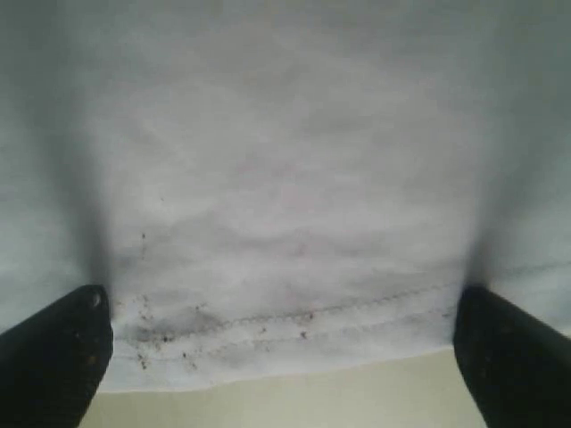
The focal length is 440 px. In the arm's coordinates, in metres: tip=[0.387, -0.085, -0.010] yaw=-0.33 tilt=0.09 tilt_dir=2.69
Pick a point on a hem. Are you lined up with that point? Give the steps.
Hem: pixel (268, 331)
Going straight down, the gripper lands at: (283, 305)
Error right in the picture ≈ -0.004 m
Error up in the picture ≈ -0.008 m
Picture right, in the arm's axes = (cos(yaw), sin(yaw)) = (cos(-0.33), sin(-0.33)) = (0.946, -0.324)
Picture up, in the arm's axes = (-sin(yaw), cos(yaw)) = (0.324, 0.946)
Move = error right × picture right + error up × picture up = -0.004 × (0.946, -0.324) + (-0.008) × (0.324, 0.946) = (-0.006, -0.006) m
Target = tip + move = (0.387, -0.085) + (-0.006, -0.006) = (0.381, -0.091) m
Distance to move = √((-0.006)² + (-0.006)²) = 0.008 m
Lined up (within 0.02 m)? 0.008 < 0.02, so yes
